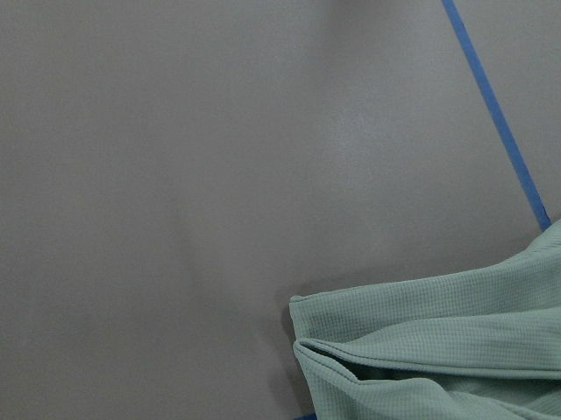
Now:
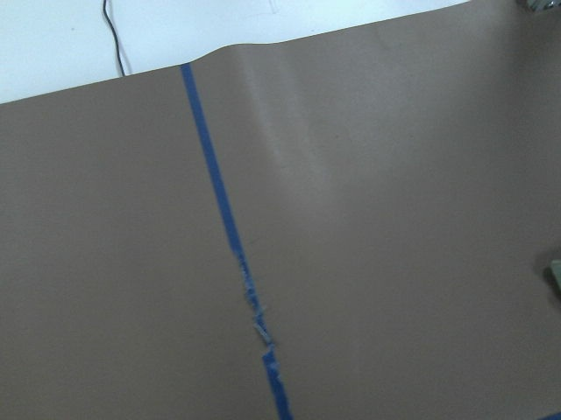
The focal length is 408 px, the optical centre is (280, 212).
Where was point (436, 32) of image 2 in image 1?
out of view
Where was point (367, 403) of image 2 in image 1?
out of view
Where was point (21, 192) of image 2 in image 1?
out of view
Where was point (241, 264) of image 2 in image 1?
out of view
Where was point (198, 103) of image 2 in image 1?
out of view
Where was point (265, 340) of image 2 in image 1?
out of view
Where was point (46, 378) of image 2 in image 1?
out of view
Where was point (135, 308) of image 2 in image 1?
out of view
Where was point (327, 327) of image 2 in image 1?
out of view
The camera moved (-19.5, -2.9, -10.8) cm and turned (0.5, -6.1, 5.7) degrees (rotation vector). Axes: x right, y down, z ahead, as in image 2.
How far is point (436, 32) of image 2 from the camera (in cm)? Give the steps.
In image 1: out of view, so can't triangulate
Depth: about 43.5 cm
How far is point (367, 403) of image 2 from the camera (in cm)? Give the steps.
In image 1: out of view, so can't triangulate
Depth: about 33.1 cm
